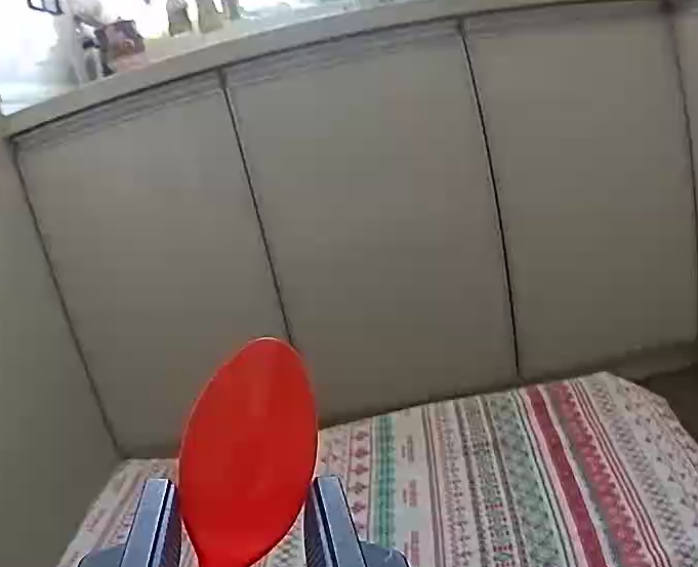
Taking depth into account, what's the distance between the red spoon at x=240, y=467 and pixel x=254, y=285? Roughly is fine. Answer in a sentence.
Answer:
Measured in 3D, the distance from the red spoon at x=240, y=467 to pixel x=254, y=285 is 989 millimeters.
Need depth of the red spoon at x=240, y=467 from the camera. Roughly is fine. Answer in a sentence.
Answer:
In this image, the depth of the red spoon at x=240, y=467 is roughly 117 millimeters.
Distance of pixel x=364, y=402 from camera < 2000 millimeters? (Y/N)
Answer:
Y
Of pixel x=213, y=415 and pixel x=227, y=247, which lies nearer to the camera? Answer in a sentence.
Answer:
Between pixel x=213, y=415 and pixel x=227, y=247, the lens is nearest to pixel x=213, y=415.
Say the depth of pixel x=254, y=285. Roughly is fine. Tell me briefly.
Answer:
The depth of pixel x=254, y=285 is 1095 millimeters.
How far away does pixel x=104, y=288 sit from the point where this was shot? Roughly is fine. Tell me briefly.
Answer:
The z-distance from the camera to pixel x=104, y=288 is 1092 millimeters.
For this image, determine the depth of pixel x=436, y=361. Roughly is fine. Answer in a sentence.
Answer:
From the look of it, pixel x=436, y=361 is 1144 millimeters from the camera.
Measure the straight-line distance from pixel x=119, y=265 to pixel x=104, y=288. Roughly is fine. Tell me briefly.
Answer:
Straight-line distance, pixel x=119, y=265 to pixel x=104, y=288: 57 millimeters.
